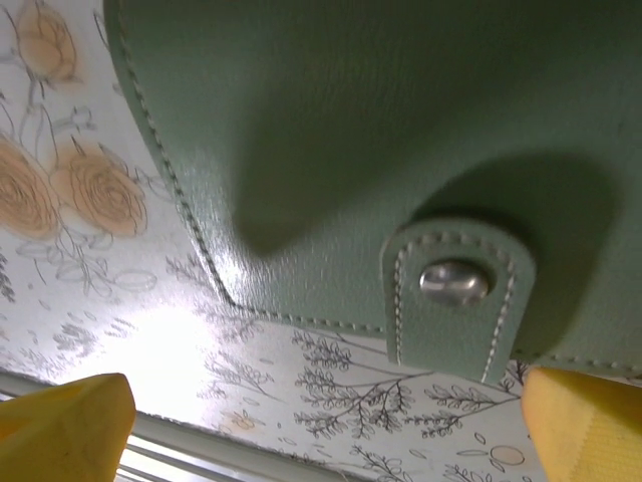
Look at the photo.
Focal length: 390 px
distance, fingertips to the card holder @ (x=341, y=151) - 60mm
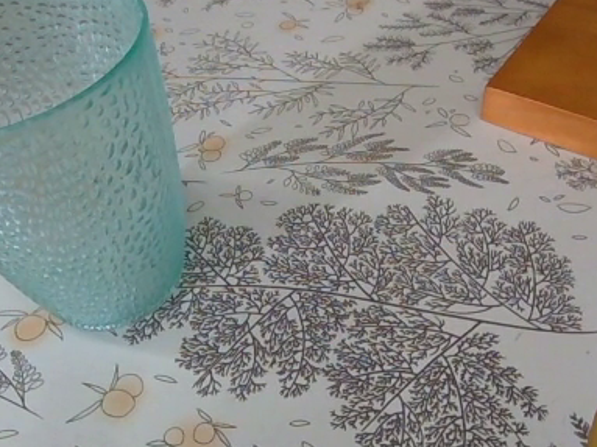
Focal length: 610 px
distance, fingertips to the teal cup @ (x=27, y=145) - 85mm
